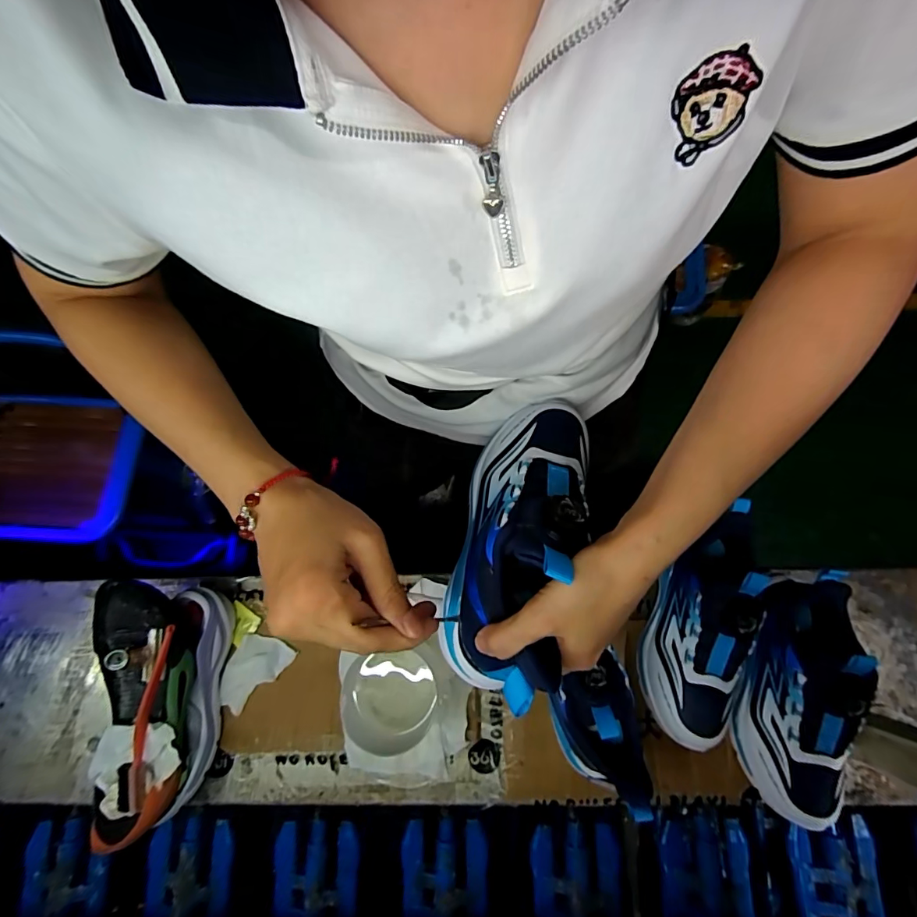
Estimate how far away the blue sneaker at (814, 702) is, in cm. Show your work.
Edges: (838, 575), (769, 807)
True size across the view ~ 22.8 cm
Size in the image = sqrt((838 - 769)**2 + (807 - 575)**2) = 242 px
Focal length ~ 450 px
Distance from the camera = focal length * true size / size in the image = 450 * 22.8 / 242 = 42.4 cm
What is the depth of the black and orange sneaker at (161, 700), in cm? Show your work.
Edges: (124, 579), (117, 852)
True size across the view ~ 28.9 cm
Size in the image = sqrt((124 - 117)**2 + (852 - 579)**2) = 273 px
Distance from the camera = focal length * true size / size in the image = 450 * 28.9 / 273 = 47.6 cm
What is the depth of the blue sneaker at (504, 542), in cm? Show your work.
Edges: (573, 409), (511, 711)
True size across the view ~ 21.7 cm
Size in the image = sqrt((573 - 511)**2 + (711 - 409)**2) = 308 px
Distance from the camera = focal length * true size / size in the image = 450 * 21.7 / 308 = 31.7 cm
